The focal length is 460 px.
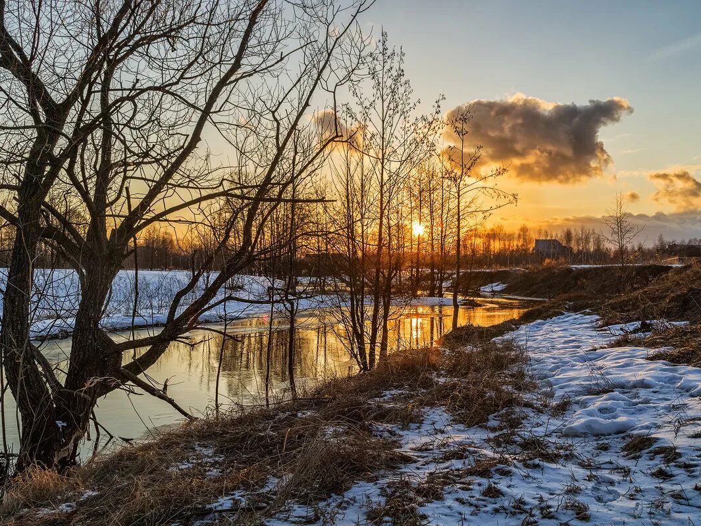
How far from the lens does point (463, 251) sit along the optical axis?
41.8m

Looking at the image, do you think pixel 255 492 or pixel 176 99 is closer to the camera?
pixel 255 492

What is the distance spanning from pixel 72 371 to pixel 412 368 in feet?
14.7

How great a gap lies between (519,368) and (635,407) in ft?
7.54

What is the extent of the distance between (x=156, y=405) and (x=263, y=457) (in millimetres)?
5580

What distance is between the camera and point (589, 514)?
2.65 metres

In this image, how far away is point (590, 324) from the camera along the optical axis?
11.2 metres

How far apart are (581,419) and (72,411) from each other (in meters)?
5.40

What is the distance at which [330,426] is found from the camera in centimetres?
441

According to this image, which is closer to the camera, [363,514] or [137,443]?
[363,514]

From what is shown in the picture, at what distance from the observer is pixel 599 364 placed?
6.49m

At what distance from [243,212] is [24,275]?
244cm

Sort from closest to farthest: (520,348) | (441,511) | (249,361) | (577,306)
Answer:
(441,511) → (520,348) → (249,361) → (577,306)

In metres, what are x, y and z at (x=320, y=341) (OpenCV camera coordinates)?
(-1.02, 2.68, 15.72)

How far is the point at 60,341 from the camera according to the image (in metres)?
14.7

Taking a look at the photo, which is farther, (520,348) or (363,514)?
(520,348)

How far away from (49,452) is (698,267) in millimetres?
16701

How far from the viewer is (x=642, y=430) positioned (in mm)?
3836

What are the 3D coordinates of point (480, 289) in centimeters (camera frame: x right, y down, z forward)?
(1250, 260, 4430)

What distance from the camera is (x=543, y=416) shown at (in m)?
4.64

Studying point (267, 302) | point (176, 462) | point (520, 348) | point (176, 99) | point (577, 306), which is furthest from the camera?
point (577, 306)

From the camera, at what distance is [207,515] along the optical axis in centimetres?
293

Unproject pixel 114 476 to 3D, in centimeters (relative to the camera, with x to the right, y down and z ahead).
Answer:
(-204, 184, 394)
